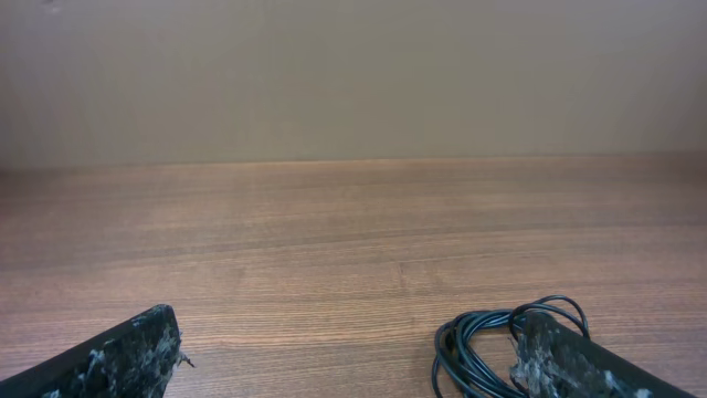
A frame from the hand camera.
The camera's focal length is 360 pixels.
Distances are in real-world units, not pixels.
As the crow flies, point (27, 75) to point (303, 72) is 16.0 in.
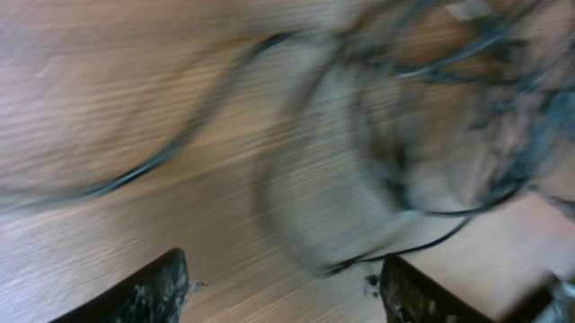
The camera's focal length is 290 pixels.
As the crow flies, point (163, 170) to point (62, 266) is 2.0 in.
